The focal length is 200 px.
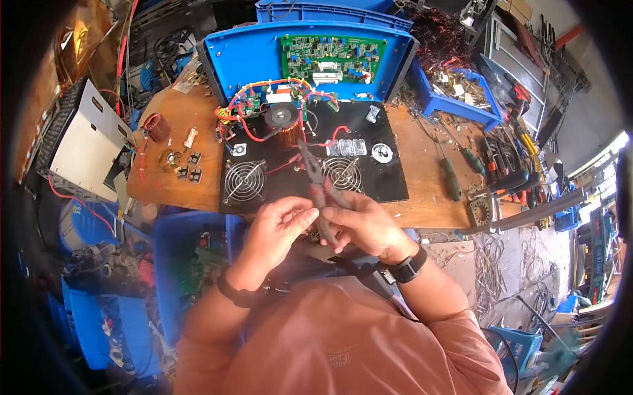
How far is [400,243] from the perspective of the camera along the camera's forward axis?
10.01 inches

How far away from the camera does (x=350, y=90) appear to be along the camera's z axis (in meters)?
0.443

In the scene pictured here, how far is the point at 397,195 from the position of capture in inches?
15.95

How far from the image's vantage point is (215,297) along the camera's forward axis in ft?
0.780

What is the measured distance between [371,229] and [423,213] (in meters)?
0.241

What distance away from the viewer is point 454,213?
423 millimetres

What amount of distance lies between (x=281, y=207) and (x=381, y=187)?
231 millimetres

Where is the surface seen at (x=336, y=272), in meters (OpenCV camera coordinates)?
(0.036, 0.211, 0.510)

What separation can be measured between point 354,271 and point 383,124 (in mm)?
386

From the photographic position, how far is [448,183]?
0.440 m

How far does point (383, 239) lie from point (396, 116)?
0.382 m

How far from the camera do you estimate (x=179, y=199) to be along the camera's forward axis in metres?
0.354

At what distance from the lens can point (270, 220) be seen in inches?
9.62

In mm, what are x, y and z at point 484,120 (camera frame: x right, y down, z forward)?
(529, -238, 474)

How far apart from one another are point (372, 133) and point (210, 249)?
0.893 m

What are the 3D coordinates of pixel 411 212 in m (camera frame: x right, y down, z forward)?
(0.196, 0.044, 0.419)

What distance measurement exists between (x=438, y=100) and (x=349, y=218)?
0.459 meters

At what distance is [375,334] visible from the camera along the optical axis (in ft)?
0.720
